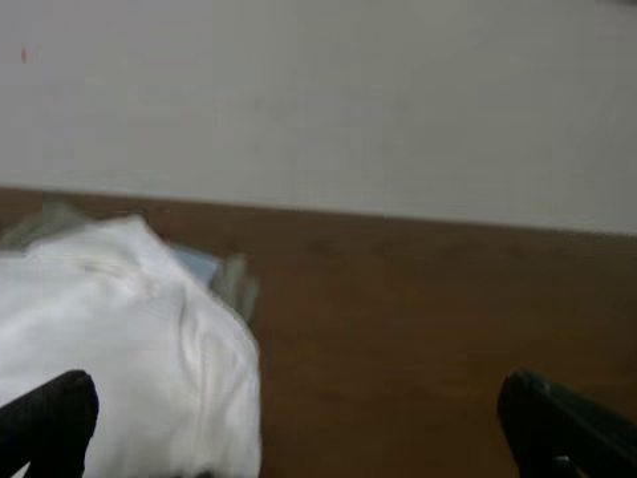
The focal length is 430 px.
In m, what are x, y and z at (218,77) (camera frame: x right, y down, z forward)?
(-0.128, -0.206, 0.546)

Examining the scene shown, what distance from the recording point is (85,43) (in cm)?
49.5

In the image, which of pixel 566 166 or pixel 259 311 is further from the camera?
pixel 566 166

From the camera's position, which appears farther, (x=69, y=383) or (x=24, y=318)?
(x=24, y=318)

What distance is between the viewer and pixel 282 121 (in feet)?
1.948

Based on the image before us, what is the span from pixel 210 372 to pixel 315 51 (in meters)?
0.442

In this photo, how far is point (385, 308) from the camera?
19.86 inches

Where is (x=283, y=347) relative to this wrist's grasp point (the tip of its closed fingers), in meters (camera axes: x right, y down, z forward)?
(-0.030, 0.072, 0.326)

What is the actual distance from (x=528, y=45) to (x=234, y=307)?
0.558 m

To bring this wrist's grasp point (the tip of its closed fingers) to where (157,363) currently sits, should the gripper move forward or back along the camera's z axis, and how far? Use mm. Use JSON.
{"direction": "forward", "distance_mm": 149}

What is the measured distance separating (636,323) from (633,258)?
22.7cm

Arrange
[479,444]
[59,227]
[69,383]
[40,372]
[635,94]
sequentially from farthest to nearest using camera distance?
[635,94], [479,444], [59,227], [40,372], [69,383]

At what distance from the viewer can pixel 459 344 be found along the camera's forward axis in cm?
47.7

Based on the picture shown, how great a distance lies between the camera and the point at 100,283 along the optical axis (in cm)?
29.8

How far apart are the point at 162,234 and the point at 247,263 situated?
11.7 cm

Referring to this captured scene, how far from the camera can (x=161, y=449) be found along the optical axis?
0.223 metres

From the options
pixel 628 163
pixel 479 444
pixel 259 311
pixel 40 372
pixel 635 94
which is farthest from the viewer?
pixel 628 163

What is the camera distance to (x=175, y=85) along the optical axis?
0.540 m

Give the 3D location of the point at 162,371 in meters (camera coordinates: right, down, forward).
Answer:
(-0.089, 0.076, 0.242)

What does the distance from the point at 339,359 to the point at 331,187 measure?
312 mm

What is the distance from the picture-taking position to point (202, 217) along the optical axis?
1.937 feet

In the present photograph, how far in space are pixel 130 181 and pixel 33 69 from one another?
17.3 cm

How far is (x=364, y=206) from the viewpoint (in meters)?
0.695

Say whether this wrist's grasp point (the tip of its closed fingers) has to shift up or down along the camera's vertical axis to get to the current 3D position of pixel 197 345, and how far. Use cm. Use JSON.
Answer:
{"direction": "down", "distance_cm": 3.4}

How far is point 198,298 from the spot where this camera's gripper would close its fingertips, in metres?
0.230

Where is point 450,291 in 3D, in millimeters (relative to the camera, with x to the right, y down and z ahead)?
(170, 68, 562)

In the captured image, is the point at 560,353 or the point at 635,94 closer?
the point at 560,353
